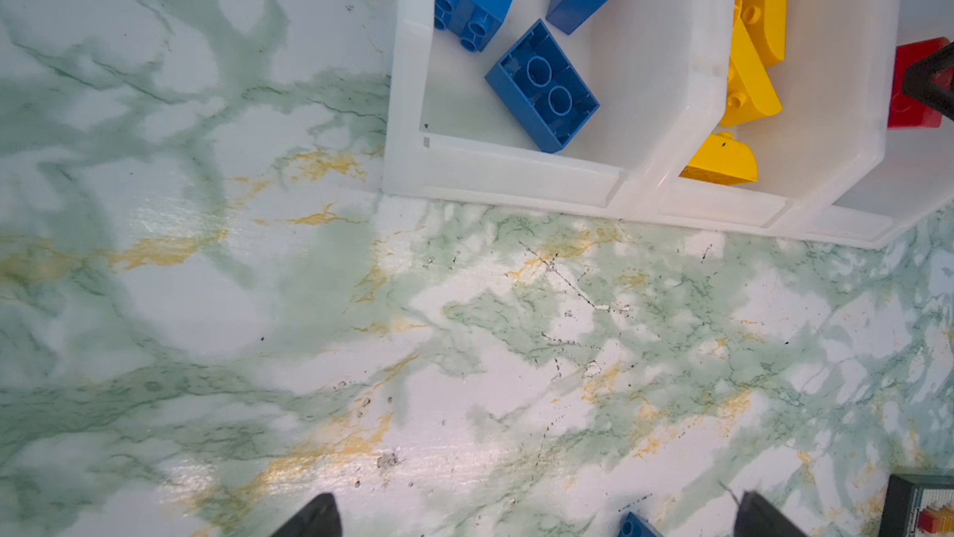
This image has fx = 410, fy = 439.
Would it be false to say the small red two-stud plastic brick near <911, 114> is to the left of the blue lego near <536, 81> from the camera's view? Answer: yes
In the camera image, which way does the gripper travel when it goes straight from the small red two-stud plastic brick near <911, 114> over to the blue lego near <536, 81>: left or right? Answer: left
